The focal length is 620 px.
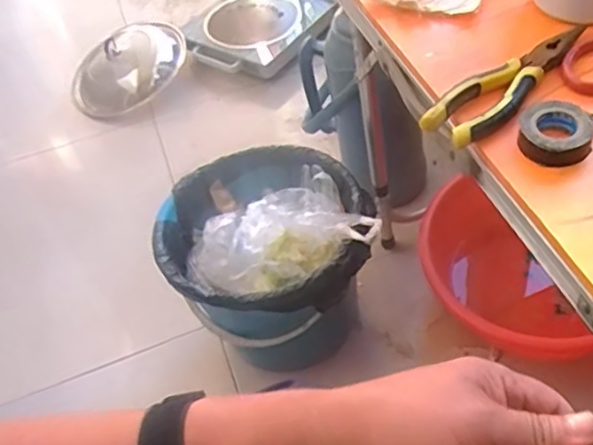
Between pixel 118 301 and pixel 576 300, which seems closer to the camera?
pixel 576 300

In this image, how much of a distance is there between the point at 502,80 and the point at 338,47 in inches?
20.06

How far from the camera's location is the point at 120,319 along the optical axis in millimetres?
1171

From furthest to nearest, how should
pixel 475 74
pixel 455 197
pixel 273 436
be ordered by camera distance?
1. pixel 455 197
2. pixel 475 74
3. pixel 273 436

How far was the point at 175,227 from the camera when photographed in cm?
91.7

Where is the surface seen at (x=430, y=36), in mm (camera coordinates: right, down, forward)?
(124, -171, 567)

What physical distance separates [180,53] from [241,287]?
0.791m

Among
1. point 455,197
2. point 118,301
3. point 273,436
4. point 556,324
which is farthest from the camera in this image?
point 118,301

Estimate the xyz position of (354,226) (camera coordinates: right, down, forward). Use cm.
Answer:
(7.7, 0.5, 80.6)

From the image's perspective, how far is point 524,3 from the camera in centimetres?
56.5

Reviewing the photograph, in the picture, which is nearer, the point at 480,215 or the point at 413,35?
the point at 413,35

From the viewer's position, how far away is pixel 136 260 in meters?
1.254

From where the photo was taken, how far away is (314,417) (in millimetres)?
290

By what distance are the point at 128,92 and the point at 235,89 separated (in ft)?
0.791

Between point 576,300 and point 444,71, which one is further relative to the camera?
point 444,71

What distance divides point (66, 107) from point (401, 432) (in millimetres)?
1516

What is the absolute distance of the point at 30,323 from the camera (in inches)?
48.83

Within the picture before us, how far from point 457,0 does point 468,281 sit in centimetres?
59.7

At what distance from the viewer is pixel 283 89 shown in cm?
140.6

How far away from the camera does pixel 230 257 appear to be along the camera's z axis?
0.855 meters

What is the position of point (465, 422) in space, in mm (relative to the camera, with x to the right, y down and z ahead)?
(76, 90, 266)

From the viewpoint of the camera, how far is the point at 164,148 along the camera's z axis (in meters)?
1.445

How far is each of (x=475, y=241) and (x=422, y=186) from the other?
154 millimetres
